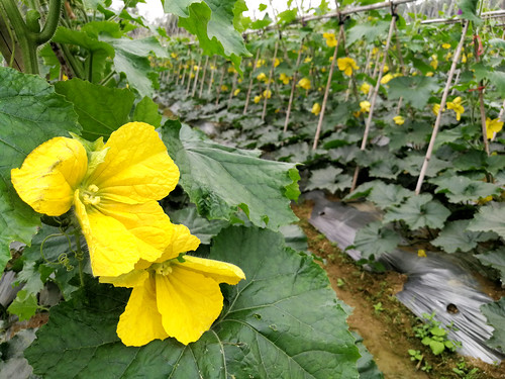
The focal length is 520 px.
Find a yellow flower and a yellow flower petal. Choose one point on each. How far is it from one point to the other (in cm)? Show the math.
Yellow flower: at (106, 193), depth ≈ 31.5 cm
Yellow flower petal: at (135, 166), depth ≈ 31.3 cm
Difference across the image ≈ 2.5 cm
Depth difference = 31.5 - 31.3 = 0.2 cm
Total distance = sqrt(difference across the image^2 + depth difference^2) = sqrt(2.5^2 + 0.2^2) = 2.5 cm
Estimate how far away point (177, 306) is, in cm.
35.0
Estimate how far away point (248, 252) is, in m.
0.443
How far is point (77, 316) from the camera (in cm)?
37.5
